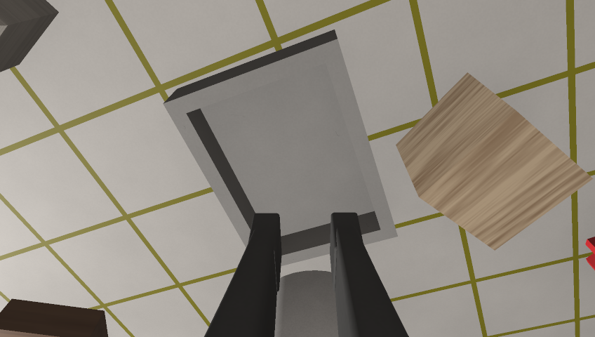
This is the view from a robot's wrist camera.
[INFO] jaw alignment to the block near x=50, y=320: 14 centimetres to the left, then 11 centimetres down
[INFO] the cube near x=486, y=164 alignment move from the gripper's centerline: 6 centimetres to the right, then 1 centimetre up
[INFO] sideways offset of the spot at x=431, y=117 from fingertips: 5 centimetres to the right
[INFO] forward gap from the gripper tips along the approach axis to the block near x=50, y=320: 6 centimetres
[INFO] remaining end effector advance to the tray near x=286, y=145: 6 centimetres
